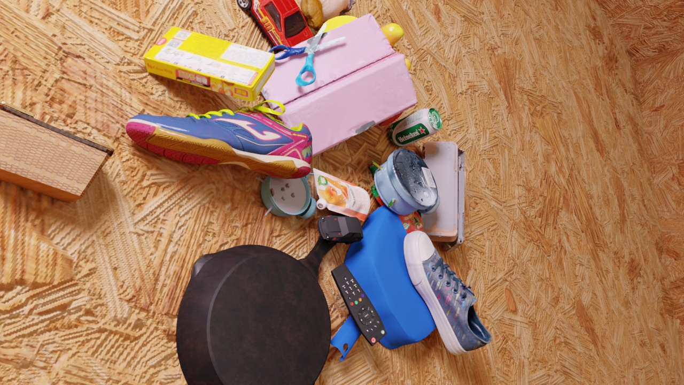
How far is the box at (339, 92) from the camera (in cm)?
77.5
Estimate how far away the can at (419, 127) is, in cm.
95.4
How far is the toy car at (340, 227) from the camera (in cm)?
75.2
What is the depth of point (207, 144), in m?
0.597
